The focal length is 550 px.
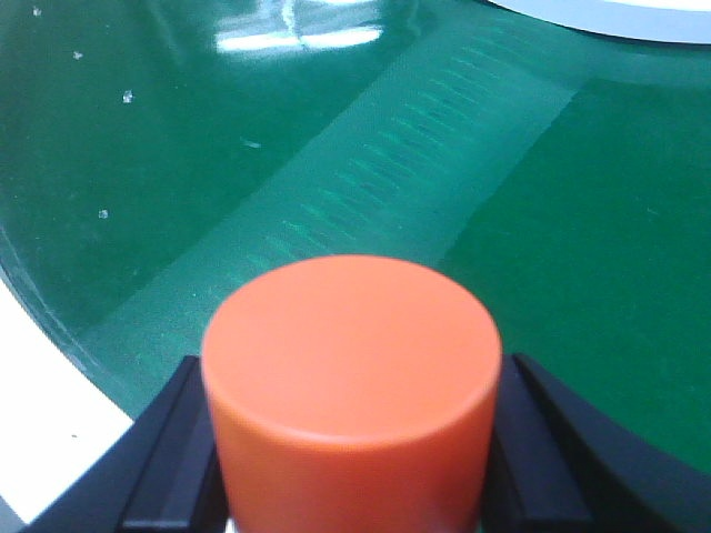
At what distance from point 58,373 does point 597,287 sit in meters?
0.31

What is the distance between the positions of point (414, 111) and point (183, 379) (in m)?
0.39

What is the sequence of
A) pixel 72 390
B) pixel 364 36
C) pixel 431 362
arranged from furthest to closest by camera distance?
pixel 364 36
pixel 72 390
pixel 431 362

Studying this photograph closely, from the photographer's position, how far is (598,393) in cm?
30.2

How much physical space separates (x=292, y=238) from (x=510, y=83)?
0.24m

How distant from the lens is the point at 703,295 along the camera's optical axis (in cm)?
33.8

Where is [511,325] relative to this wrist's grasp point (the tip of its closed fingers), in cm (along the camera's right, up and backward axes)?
(9.4, -1.6, -21.0)

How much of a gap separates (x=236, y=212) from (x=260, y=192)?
0.082 feet

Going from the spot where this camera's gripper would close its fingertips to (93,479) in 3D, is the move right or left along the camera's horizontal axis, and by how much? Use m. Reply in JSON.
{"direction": "left", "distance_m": 0.038}

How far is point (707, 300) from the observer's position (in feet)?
1.10

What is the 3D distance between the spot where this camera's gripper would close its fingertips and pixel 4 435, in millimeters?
217

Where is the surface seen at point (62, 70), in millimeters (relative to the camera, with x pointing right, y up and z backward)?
(-273, 167, -516)

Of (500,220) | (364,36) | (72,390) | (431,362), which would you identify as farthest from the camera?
(364,36)

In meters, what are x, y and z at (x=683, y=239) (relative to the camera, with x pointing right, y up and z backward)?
(0.217, 0.006, -0.365)

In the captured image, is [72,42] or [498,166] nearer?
[498,166]

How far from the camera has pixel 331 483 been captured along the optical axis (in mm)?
76

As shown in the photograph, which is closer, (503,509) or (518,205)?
(503,509)

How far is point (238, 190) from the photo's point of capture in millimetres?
413

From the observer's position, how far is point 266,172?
16.65 inches

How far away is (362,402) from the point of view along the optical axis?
78 millimetres

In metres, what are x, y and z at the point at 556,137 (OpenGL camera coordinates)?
(0.157, 0.088, -0.432)

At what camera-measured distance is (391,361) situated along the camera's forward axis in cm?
8.6

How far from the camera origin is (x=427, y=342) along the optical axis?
90 millimetres

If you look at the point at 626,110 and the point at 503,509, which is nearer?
the point at 503,509

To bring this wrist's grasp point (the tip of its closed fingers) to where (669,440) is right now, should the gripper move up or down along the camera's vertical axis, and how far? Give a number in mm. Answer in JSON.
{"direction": "down", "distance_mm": 68}

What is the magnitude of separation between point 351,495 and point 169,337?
0.947 feet
